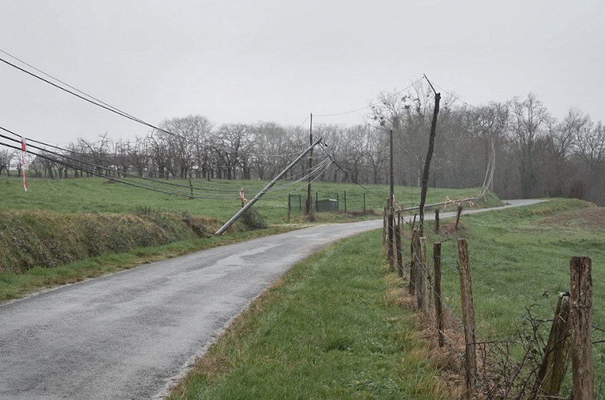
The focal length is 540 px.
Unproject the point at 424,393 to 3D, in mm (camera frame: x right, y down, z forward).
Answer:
(1165, 1843, 5111)

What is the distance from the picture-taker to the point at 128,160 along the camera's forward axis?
195ft

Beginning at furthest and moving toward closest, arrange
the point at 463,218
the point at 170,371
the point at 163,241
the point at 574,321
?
the point at 463,218
the point at 163,241
the point at 170,371
the point at 574,321

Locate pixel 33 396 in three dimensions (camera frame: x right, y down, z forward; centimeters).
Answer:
(-250, 183, 506)

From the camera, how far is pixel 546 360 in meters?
3.44

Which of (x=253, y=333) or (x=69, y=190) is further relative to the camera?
(x=69, y=190)

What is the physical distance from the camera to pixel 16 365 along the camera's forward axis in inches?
235

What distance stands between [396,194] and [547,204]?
15.3 m

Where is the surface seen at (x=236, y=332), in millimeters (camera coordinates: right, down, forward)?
(-912, 1837, 7509)

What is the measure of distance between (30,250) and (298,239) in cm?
1263

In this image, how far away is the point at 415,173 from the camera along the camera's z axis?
51693 mm

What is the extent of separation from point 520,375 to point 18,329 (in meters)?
6.50

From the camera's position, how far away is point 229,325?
8110 millimetres

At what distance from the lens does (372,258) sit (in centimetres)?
1503

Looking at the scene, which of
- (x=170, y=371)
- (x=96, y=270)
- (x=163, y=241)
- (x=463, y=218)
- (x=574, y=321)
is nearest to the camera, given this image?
(x=574, y=321)

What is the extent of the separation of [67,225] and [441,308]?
11.8 meters

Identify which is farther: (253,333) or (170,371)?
(253,333)

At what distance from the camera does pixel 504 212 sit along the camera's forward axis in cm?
4458

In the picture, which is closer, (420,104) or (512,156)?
(420,104)

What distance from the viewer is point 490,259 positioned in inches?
713

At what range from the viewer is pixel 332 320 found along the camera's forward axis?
7.90 metres

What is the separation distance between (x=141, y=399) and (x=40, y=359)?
6.09 feet

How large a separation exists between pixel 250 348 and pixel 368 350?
1.45m
